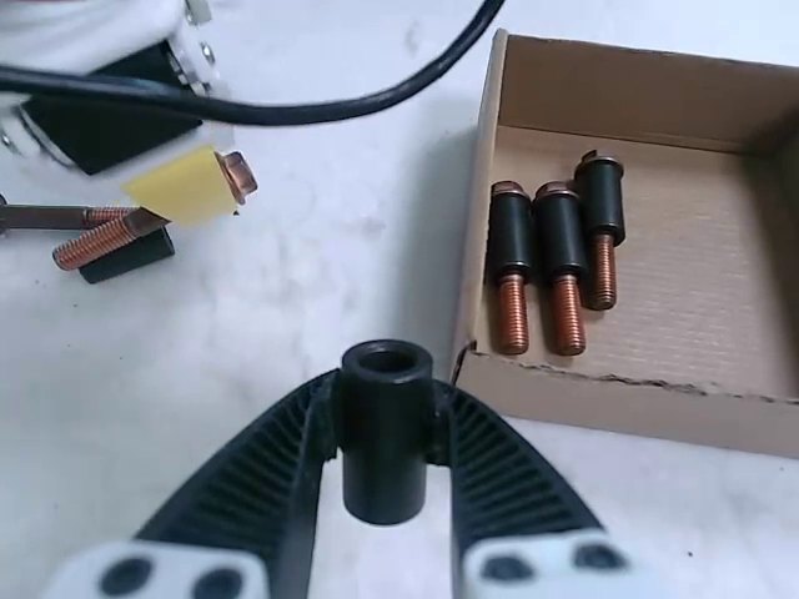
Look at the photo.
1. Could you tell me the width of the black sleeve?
2.2 cm
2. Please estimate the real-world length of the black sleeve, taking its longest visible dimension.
4.2 cm
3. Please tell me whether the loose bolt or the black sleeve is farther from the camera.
the loose bolt
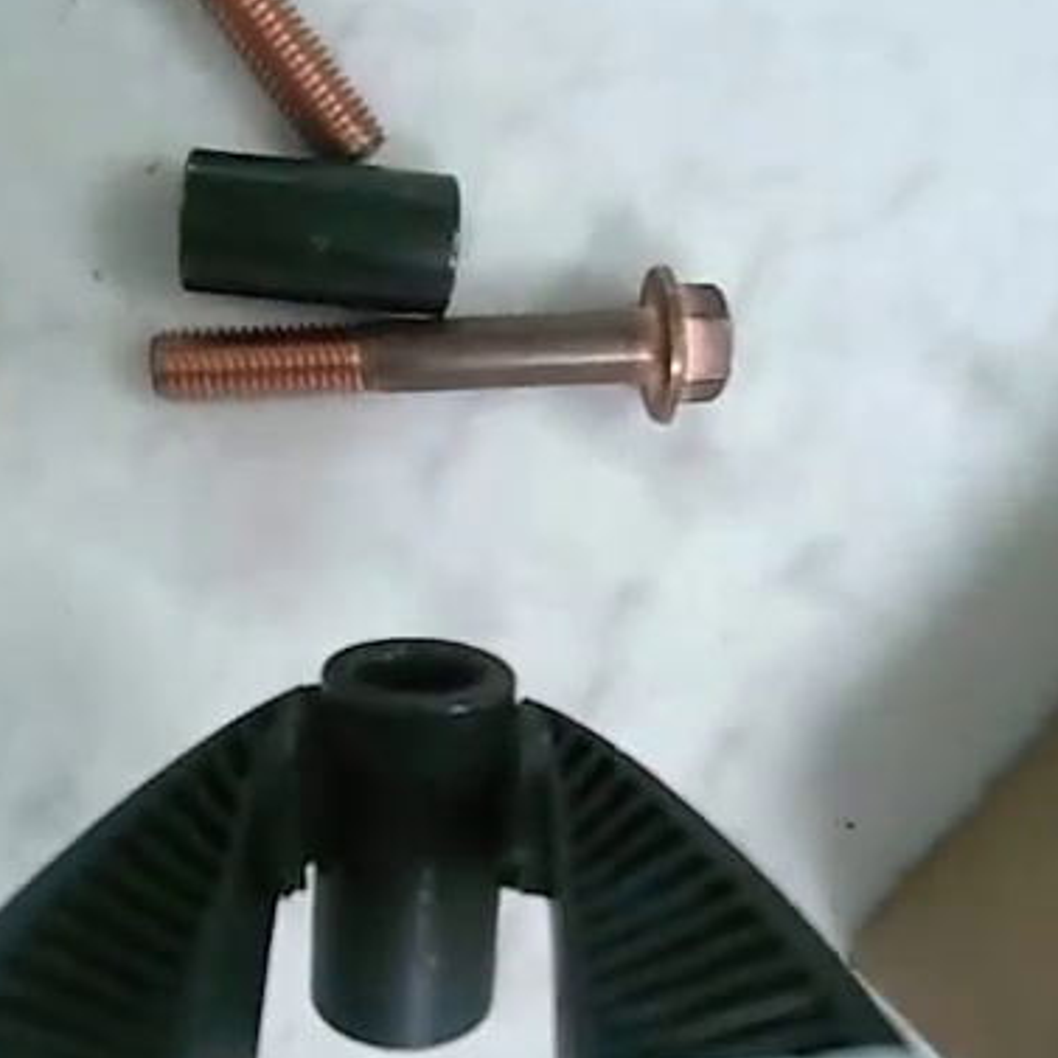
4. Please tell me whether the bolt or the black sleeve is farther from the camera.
the bolt
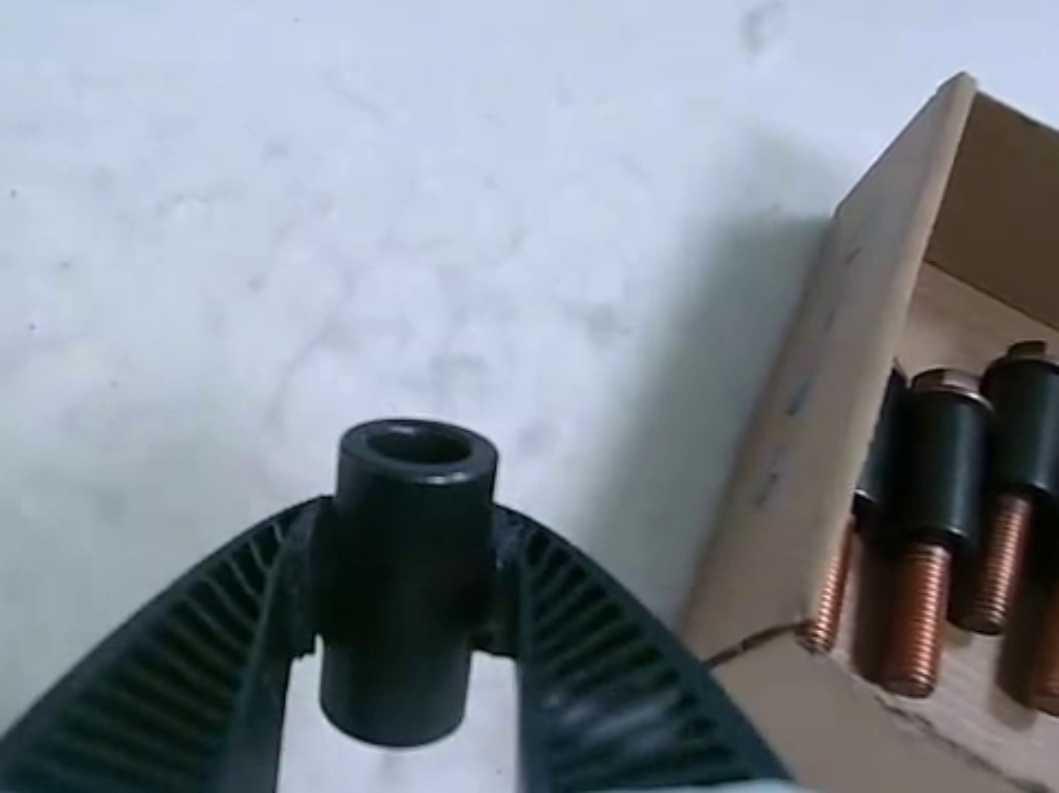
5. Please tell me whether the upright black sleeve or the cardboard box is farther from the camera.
the cardboard box
